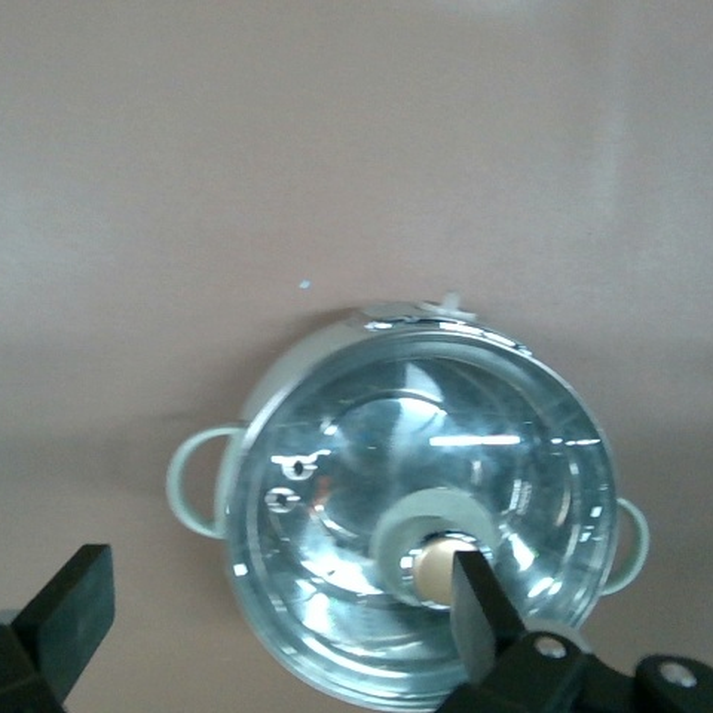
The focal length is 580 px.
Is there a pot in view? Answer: yes
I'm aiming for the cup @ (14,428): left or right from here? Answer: no cup visible
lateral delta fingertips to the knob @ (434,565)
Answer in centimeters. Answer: 6.7 cm to the right
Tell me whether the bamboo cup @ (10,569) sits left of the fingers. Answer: not in the image
